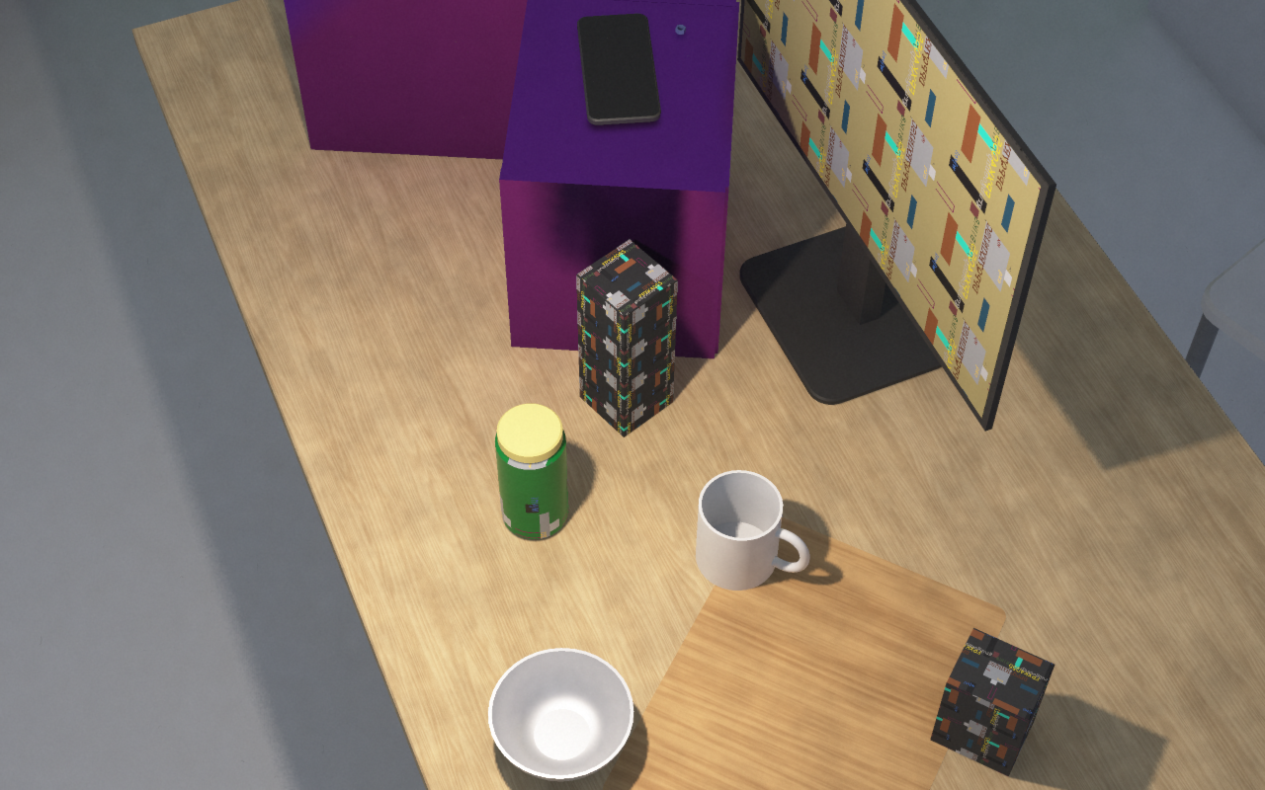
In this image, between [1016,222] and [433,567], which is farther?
[433,567]

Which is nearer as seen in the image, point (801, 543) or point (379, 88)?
point (801, 543)

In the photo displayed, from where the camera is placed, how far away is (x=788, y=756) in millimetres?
1833

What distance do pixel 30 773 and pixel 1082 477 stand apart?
1.548 m

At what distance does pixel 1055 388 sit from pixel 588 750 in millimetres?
662

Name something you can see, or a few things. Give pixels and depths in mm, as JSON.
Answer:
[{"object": "jar", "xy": [532, 471], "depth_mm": 1874}]

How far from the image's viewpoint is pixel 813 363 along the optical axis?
2103 mm

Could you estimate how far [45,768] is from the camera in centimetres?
271.7

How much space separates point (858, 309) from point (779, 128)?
12.36 inches

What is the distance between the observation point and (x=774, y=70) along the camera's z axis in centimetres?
210.1

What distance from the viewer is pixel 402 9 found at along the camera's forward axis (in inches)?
83.19

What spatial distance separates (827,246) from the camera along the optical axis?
220.4 centimetres

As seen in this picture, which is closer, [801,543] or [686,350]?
[801,543]

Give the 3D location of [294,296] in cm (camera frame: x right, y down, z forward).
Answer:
(-37.9, -11.0, 216.9)

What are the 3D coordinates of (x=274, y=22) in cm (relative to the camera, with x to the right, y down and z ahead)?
(-45.1, -46.9, 243.7)

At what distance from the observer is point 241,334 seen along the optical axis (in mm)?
3185

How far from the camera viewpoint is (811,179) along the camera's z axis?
2280mm

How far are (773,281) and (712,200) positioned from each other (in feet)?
0.906
